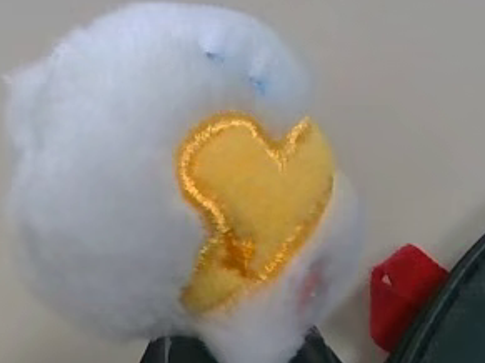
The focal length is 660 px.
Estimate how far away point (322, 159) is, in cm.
8.3
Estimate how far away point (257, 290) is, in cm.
7.8
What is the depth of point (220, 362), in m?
0.075
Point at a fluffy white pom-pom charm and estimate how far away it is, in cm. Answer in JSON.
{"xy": [172, 170], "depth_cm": 7.6}
